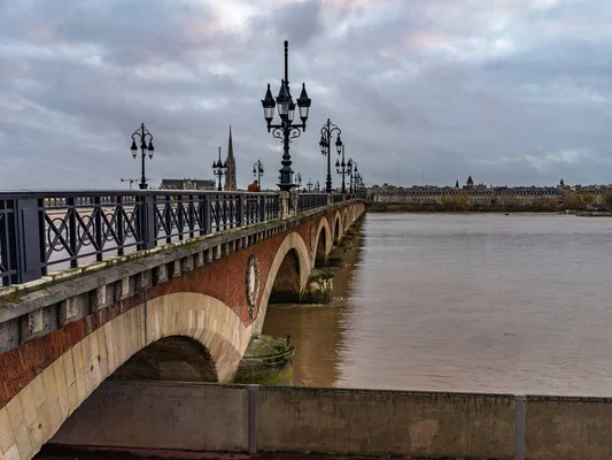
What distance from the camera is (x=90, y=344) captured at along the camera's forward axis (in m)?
6.33

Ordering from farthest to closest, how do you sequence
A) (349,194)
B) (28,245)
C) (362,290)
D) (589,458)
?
(349,194) > (362,290) > (589,458) > (28,245)

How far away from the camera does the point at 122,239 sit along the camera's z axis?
728 centimetres

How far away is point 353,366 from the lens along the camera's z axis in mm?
18058

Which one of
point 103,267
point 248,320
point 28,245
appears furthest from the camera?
point 248,320

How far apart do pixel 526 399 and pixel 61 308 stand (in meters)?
8.90

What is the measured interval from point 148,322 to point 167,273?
72cm

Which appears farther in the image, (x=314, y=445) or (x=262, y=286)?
(x=262, y=286)

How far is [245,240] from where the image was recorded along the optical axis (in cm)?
1261

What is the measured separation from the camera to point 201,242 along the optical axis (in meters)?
9.65

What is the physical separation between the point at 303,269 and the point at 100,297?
20.0 metres

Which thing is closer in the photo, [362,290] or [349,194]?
[362,290]

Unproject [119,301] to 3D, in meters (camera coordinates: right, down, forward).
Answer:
(-2.17, 0.84, 7.02)

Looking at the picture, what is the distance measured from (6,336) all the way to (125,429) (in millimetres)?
7246

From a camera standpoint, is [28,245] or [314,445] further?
[314,445]

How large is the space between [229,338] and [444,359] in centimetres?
871

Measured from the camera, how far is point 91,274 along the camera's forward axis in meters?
6.30

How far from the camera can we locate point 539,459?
37.2 feet

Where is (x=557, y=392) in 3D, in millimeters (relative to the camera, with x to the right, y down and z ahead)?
(6529, 4219, 15567)

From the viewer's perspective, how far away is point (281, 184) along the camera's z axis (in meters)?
18.2

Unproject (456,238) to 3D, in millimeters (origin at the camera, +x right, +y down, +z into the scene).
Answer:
(17822, 1023, 71074)

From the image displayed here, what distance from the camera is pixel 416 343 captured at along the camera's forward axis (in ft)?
67.2

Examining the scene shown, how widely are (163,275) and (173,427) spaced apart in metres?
4.58
